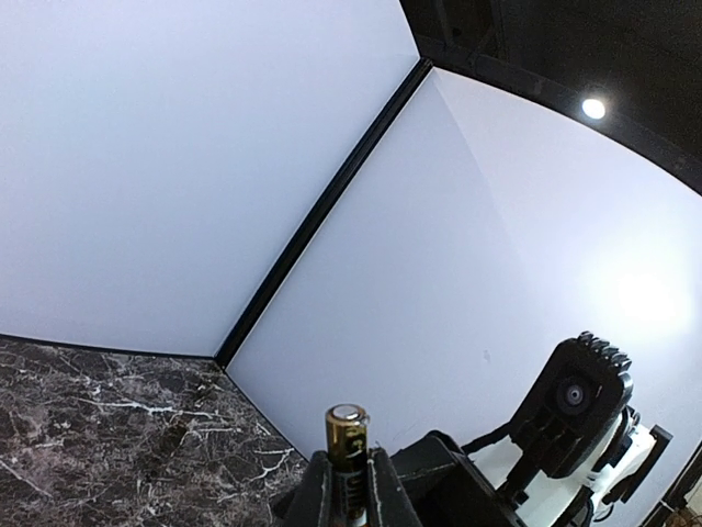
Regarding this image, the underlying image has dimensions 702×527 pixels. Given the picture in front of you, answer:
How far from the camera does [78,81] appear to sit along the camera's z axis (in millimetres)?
376

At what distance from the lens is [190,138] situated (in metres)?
0.569

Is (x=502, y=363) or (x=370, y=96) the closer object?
(x=502, y=363)

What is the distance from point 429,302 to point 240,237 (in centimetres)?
42.3

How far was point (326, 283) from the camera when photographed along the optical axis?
2.909 ft

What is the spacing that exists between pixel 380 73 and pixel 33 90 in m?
0.721

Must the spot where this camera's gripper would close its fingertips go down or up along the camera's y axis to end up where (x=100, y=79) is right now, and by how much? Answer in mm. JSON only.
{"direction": "up", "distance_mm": 308}

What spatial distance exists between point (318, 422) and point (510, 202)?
0.643 meters

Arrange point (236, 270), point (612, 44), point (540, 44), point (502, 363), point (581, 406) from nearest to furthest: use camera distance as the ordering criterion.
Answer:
point (581, 406), point (502, 363), point (236, 270), point (612, 44), point (540, 44)

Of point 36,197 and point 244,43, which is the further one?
point 244,43

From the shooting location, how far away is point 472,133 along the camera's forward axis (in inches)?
31.90

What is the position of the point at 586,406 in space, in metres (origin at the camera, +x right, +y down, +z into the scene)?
(0.090, 0.052, 0.111)

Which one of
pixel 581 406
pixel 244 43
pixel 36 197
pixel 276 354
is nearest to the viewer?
pixel 581 406

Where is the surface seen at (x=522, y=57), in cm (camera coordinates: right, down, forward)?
(149.2, -170.7, 253.3)

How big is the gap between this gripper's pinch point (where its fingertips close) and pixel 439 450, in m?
0.077

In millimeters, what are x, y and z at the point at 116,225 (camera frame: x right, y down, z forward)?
(-371, -65, 542)

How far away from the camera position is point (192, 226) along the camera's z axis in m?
0.672

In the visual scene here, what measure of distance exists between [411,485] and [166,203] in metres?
0.607

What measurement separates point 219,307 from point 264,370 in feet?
0.636

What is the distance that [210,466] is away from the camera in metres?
0.520

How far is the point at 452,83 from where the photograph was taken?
862mm

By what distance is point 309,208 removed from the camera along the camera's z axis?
0.911 metres

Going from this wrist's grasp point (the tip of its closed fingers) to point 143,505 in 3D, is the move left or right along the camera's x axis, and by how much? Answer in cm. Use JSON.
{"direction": "left", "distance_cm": 25.4}

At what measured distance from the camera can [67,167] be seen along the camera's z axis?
0.429m

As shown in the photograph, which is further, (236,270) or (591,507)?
(236,270)

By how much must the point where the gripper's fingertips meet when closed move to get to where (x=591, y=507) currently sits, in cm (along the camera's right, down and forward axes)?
(10.7, 5.2, 2.2)

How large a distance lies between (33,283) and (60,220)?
0.383 feet
